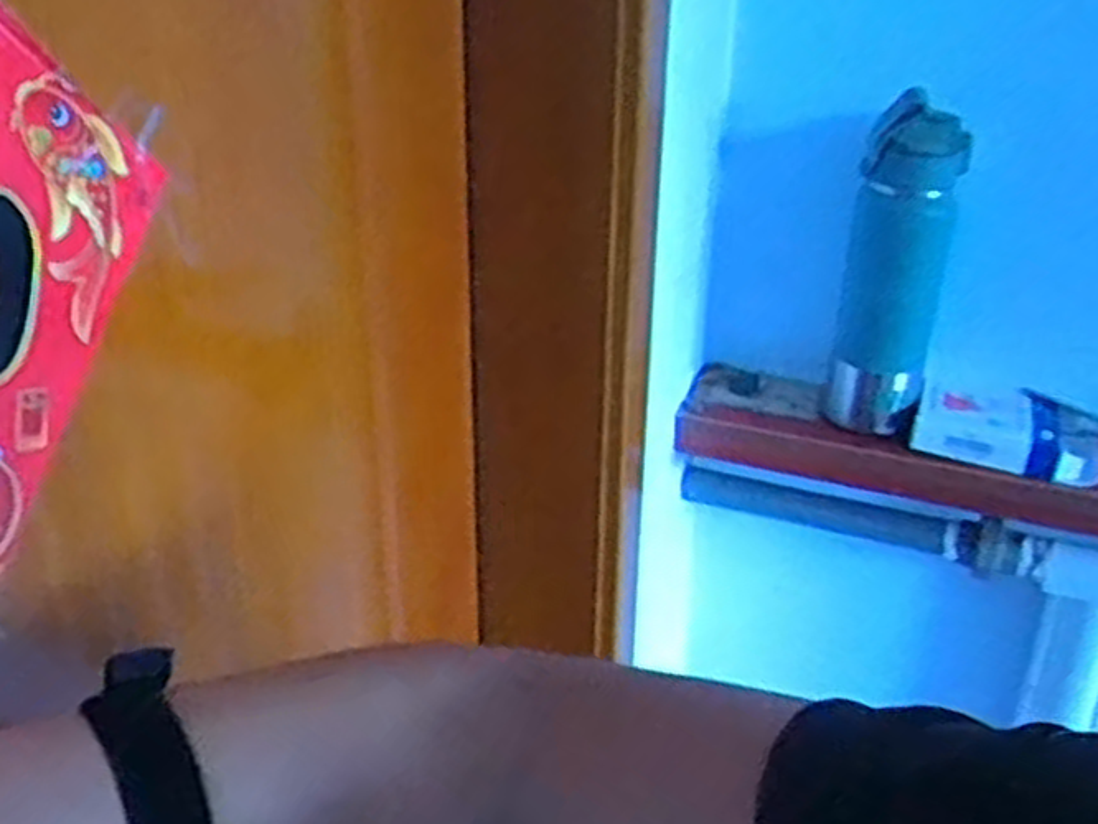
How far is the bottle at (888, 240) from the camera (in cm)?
94.5
